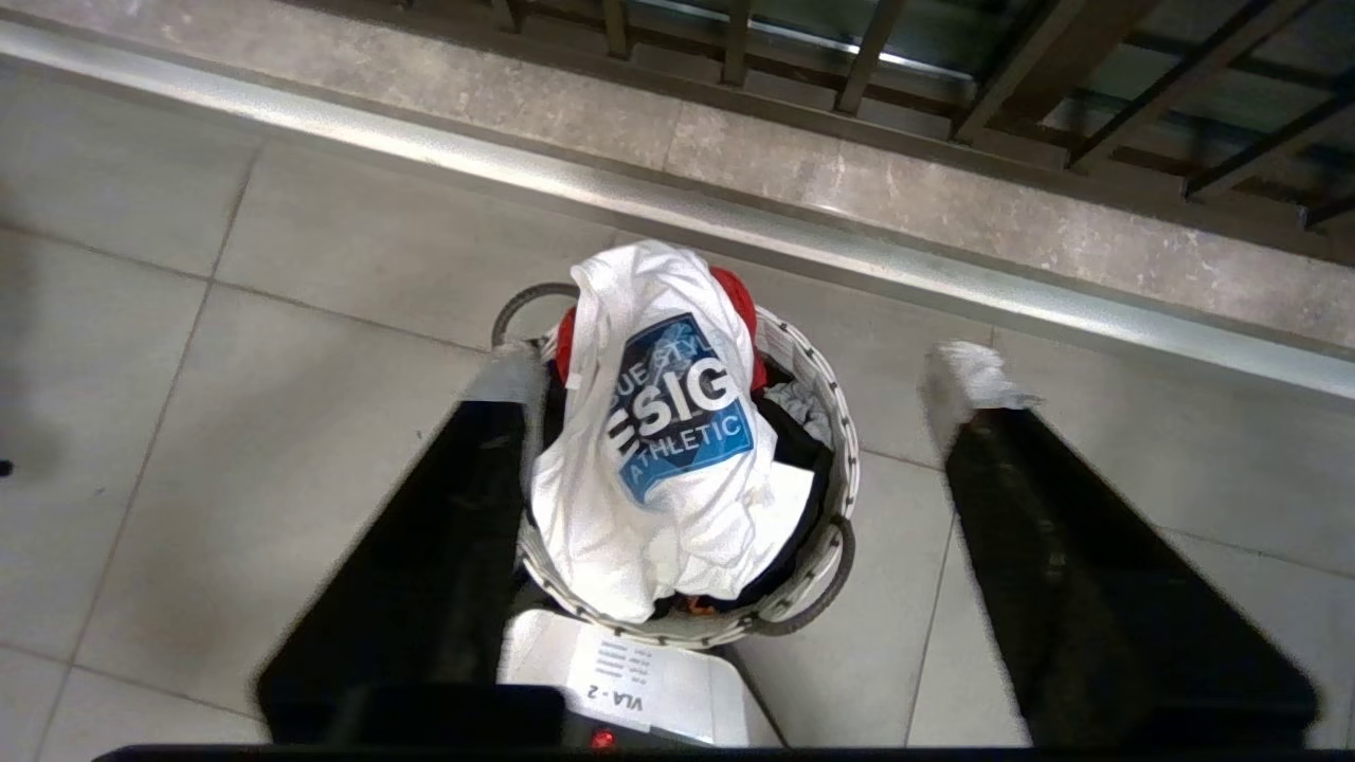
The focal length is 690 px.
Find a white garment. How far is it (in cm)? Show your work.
Pixel: (656, 501)
Opposite edges: (590, 258), (694, 594)
Size in the image = √((694 − 590)² + (594 − 258)²) = 352 px
Real size ≈ 34.3 cm
Depth = focal length × real size / size in the image = 690 × 34.3 / 352 = 67.2 cm
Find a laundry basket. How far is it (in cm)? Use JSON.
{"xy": [792, 601], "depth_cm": 65.6}
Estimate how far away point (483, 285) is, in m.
1.05
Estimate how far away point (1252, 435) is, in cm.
99.0
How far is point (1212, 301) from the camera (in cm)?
77.1
